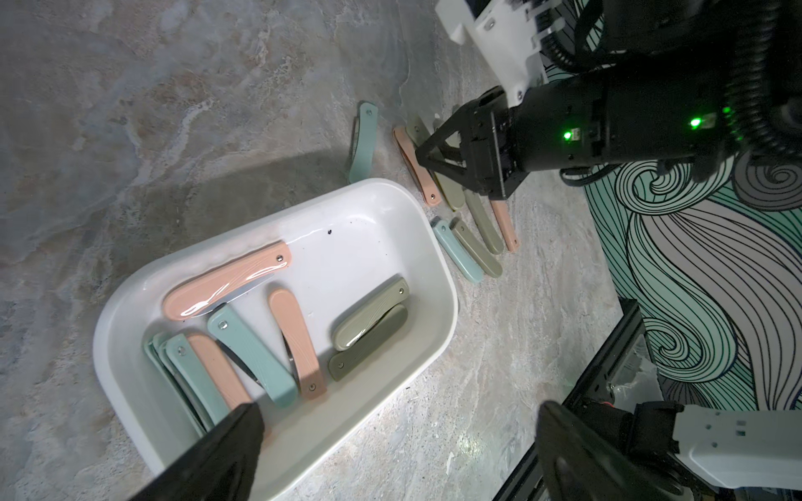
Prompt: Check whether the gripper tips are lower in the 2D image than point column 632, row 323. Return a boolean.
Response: true

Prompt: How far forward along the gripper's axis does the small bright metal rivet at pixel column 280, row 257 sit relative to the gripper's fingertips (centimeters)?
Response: 16.2 centimeters

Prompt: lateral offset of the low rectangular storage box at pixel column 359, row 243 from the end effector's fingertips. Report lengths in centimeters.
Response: 3.8 centimeters left

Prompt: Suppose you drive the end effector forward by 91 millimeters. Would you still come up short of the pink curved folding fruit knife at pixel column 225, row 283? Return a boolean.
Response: true

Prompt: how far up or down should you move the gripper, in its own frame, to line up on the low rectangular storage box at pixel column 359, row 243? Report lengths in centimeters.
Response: 3.7 centimeters down

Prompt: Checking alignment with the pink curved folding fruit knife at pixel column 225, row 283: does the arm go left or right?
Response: left

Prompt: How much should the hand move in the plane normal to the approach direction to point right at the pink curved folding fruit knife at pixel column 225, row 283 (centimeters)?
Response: 13.7 centimeters left, 3.3 centimeters down

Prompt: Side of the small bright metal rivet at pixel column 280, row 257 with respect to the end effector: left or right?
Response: left

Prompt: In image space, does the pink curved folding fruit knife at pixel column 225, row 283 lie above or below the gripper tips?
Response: above

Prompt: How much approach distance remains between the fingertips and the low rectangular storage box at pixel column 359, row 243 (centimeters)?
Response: 21.2 centimeters

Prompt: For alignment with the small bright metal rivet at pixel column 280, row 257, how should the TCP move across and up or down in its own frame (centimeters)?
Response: 10.3 centimeters left, 2.7 centimeters down

